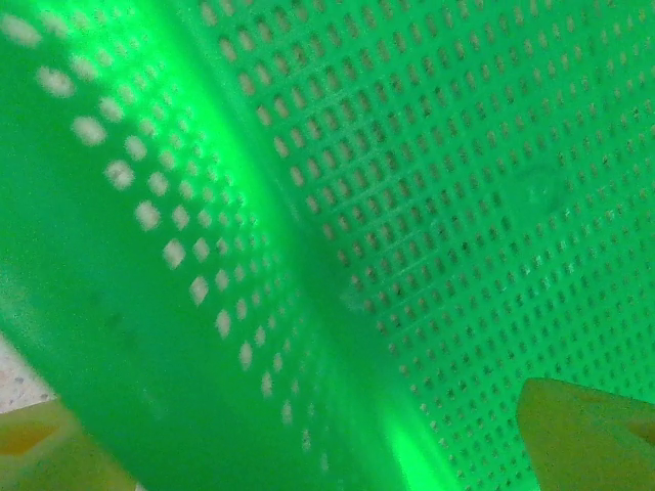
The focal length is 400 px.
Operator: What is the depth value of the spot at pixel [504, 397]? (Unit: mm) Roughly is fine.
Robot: 190
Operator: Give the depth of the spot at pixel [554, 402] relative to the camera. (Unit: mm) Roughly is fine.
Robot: 79
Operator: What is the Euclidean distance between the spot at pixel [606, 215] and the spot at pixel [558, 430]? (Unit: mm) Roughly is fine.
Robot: 139
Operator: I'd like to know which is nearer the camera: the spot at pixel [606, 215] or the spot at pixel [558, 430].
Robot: spot at pixel [558, 430]
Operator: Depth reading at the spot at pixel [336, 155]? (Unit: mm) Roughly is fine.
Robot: 145
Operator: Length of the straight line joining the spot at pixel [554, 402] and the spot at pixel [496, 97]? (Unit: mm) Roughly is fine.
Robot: 119
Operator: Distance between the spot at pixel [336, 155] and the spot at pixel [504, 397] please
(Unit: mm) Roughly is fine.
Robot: 140
